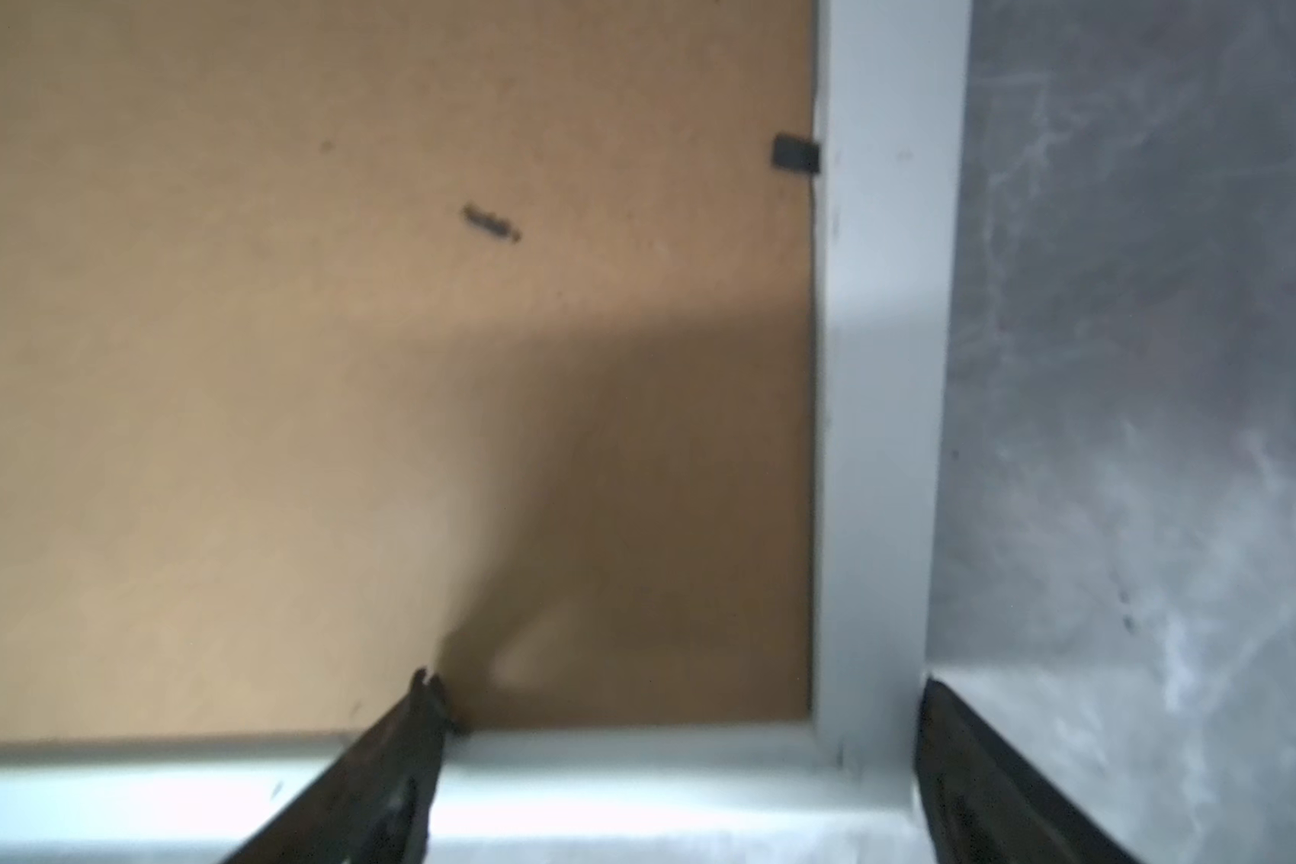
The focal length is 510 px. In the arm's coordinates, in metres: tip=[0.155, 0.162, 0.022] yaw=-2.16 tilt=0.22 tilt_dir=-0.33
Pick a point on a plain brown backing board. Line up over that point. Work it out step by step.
Plain brown backing board: pixel (313, 441)
Spot straight below the gripper: (672, 674)
Error right in the image ≈ -0.065 m
Error up in the image ≈ 0.045 m
Image right, in the arm's axes = (cos(yaw), sin(yaw)) = (cos(-2.16), sin(-2.16)) = (-0.556, -0.831)
Image up, in the arm's axes = (-sin(yaw), cos(yaw)) = (0.831, -0.556)
Move = error right × image right + error up × image up = -0.065 × (-0.556, -0.831) + 0.045 × (0.831, -0.556) = (0.074, 0.029) m
Goal = tip + move = (0.155, 0.162) + (0.074, 0.029) = (0.229, 0.191) m
Length of the move = √(0.074² + 0.029²) = 0.079 m
Already lined up (within 0.02 m)? 0.079 ≥ 0.02, so no
